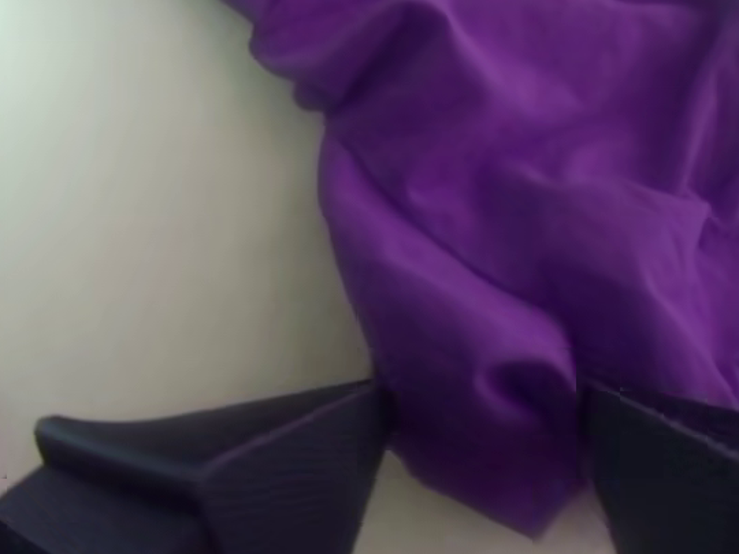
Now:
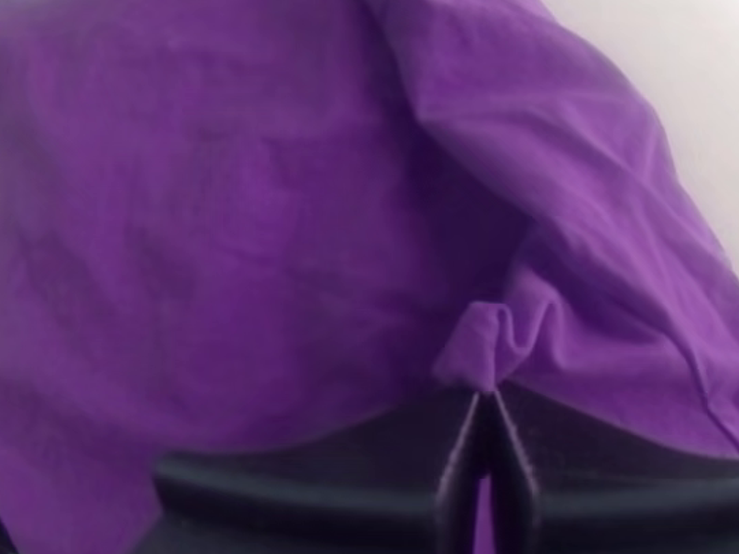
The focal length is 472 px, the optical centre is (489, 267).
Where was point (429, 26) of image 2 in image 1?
out of view
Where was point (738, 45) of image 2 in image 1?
out of view
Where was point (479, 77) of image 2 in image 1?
out of view
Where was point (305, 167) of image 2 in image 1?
out of view
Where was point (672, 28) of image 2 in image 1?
out of view
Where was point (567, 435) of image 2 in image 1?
on the gripper
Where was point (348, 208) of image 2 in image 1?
out of view
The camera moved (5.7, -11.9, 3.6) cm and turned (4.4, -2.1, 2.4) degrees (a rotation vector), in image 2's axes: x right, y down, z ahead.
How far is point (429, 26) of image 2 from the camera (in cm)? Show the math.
Same point in image 1: out of view, so can't triangulate
Depth by eye ~ 13.8 cm
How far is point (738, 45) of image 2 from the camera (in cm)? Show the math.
Same point in image 1: out of view, so can't triangulate
Depth by eye ~ 21.5 cm
